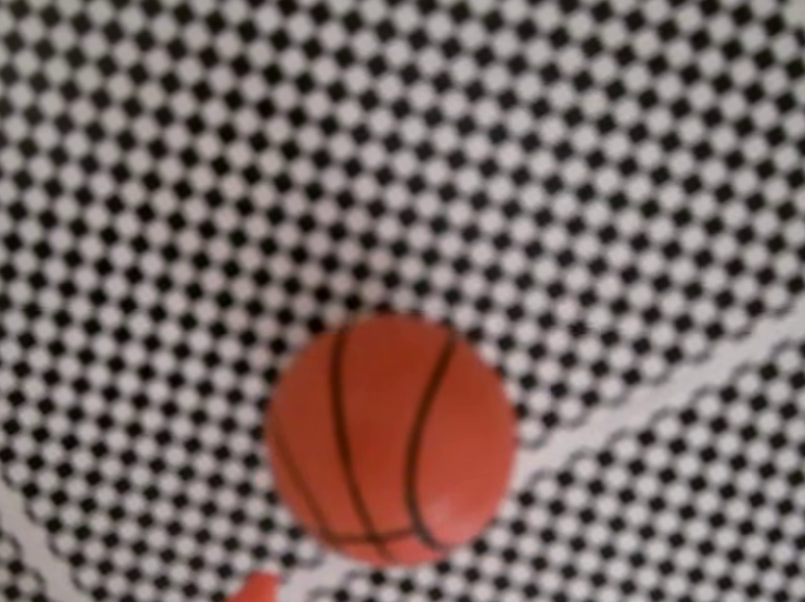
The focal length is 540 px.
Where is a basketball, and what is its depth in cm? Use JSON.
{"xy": [393, 425], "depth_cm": 11.1}
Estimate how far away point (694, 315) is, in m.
0.17
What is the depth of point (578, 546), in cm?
18.3
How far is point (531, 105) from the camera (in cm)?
16.2
